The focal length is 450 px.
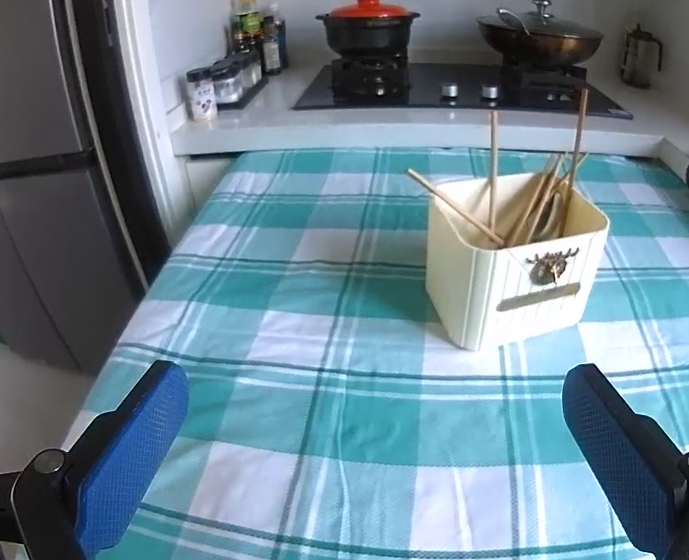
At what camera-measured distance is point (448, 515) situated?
307mm

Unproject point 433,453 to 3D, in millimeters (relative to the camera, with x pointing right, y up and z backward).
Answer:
(73, -148, -354)

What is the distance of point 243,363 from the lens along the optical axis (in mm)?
449

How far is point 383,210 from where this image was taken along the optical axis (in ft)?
2.174

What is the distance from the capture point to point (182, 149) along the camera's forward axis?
2.873ft

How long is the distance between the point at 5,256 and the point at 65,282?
0.859 ft

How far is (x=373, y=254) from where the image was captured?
579 mm

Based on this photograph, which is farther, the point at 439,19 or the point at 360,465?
the point at 439,19

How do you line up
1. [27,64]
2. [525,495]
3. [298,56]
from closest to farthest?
[525,495] < [27,64] < [298,56]

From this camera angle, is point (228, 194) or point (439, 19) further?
point (439, 19)

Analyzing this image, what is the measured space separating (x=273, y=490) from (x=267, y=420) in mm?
72

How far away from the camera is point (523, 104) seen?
0.862 m

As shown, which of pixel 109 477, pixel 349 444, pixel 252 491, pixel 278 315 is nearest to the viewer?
pixel 109 477

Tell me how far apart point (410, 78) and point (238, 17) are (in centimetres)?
52.0

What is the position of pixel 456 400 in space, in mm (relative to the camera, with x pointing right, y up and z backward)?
(101, -112, -394)

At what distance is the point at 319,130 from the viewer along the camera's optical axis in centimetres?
81.9

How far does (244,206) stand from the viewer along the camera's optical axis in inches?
27.52

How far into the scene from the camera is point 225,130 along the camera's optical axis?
0.842 meters

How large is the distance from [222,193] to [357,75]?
47.5 centimetres

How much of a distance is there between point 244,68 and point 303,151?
1.092ft

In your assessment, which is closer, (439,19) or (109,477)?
(109,477)

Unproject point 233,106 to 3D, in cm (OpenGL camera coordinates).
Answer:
(-25.7, 38.6, -94.0)
